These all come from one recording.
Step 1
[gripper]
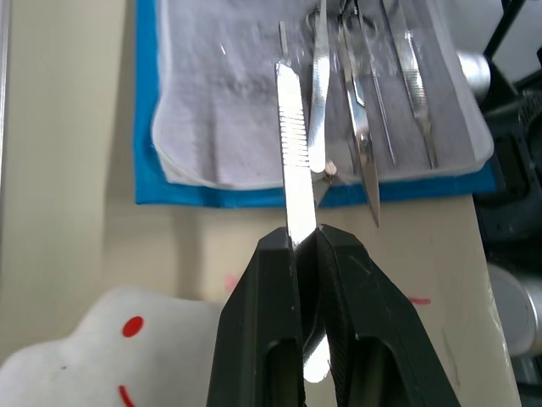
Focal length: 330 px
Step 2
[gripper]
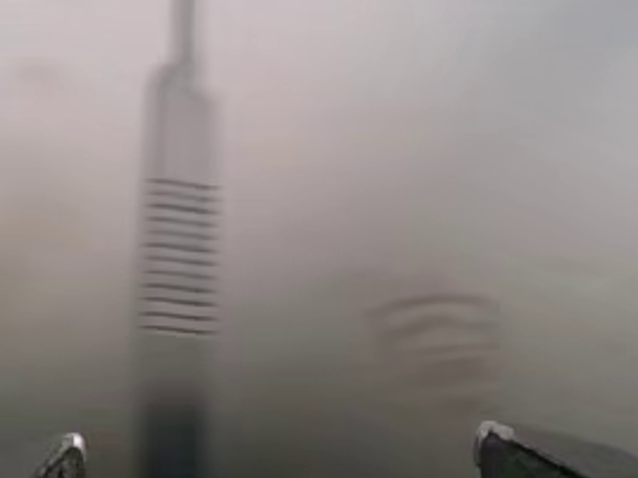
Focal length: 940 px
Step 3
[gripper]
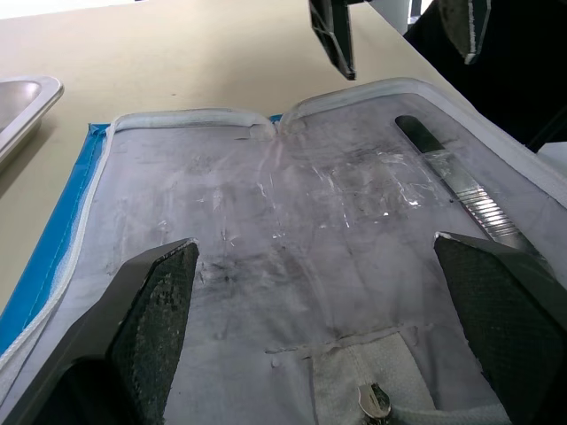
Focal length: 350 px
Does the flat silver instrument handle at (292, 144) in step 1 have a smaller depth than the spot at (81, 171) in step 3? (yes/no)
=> yes
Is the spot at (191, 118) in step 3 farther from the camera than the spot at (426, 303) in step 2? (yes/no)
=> yes
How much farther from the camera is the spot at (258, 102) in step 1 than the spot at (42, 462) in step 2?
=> 8 centimetres
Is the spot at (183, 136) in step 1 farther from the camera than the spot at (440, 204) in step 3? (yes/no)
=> yes
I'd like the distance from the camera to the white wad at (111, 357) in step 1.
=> 12 centimetres
